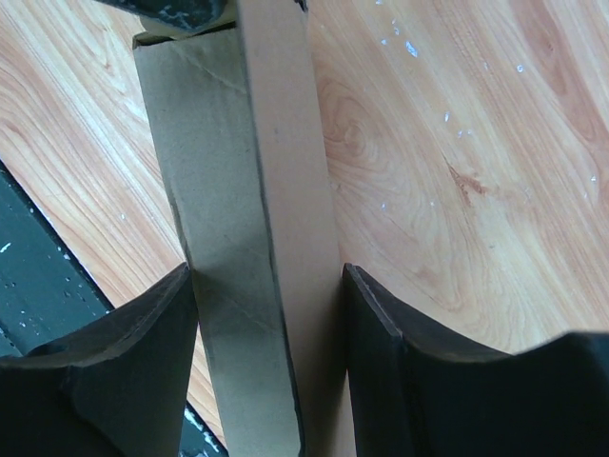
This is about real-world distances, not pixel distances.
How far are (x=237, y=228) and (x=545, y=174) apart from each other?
17.9 cm

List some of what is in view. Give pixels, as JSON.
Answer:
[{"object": "paper box", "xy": [250, 182]}]

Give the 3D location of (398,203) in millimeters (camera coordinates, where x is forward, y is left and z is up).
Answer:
(220, -49, 13)

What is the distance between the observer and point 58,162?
0.210 metres

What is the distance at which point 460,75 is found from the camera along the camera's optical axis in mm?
206

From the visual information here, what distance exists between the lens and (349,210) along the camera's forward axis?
221 millimetres

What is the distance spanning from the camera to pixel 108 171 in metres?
0.212

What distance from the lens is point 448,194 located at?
220 millimetres

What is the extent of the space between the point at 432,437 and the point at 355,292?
56mm

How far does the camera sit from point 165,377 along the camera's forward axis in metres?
0.099

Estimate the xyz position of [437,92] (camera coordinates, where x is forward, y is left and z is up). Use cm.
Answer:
(20.8, -6.5, 6.7)

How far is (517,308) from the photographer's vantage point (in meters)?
0.236

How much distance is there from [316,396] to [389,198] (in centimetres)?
12.7

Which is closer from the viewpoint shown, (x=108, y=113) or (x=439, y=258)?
(x=108, y=113)

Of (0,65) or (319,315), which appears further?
(0,65)

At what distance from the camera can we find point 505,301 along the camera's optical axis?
0.235 m

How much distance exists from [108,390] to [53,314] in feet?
0.659

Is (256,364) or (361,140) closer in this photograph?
(256,364)
